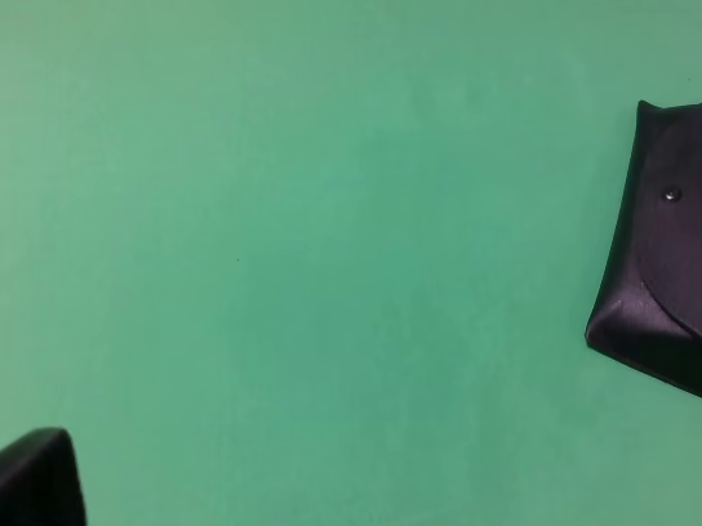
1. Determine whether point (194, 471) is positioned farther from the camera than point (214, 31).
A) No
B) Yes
A) No
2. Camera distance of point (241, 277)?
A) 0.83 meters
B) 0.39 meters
B) 0.39 meters
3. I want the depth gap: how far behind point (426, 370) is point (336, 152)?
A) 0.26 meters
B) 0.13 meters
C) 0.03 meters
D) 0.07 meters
D) 0.07 meters
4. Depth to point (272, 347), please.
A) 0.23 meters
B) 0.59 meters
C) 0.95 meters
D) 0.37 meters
D) 0.37 meters
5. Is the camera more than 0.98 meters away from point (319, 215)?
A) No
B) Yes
A) No
